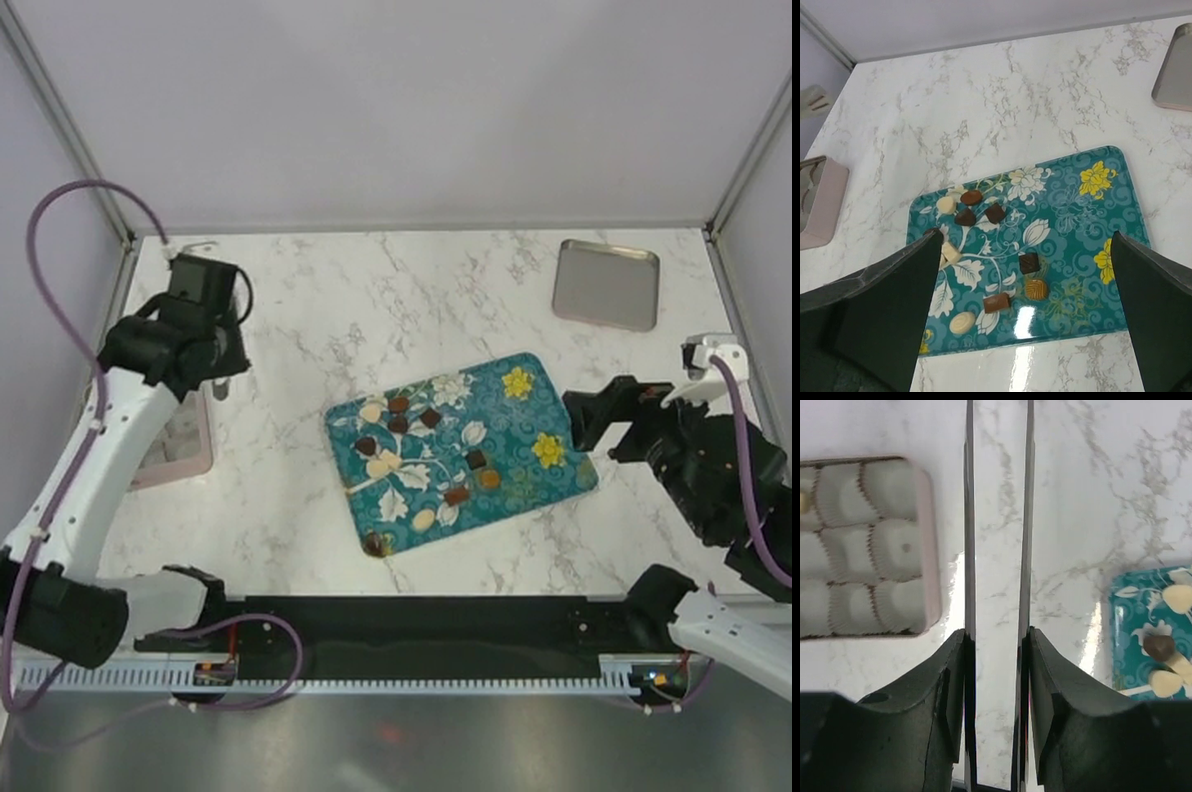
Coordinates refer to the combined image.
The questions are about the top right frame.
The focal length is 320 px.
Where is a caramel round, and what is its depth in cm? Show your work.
Location: (1037, 288)
Edges: (1026, 289), (1048, 289)
Span in the image = 1048 − 1026 = 22 px
Real span ≈ 3.0 cm
Depth = focal length × real span ÷ span in the image = 320 × 3.0 ÷ 22 = 43.6 cm
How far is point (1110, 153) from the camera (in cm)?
49.9
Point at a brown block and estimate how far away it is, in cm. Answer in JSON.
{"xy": [995, 303], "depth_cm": 43.7}
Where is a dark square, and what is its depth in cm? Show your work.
Location: (1028, 263)
Edges: (1027, 253), (1031, 273)
Span in the image = √((1031 − 1027)² + (273 − 253)²) = 20 px
Real span ≈ 2.8 cm
Depth = focal length × real span ÷ span in the image = 320 × 2.8 ÷ 20 = 44.8 cm
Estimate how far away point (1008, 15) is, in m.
0.70
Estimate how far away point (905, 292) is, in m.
0.11
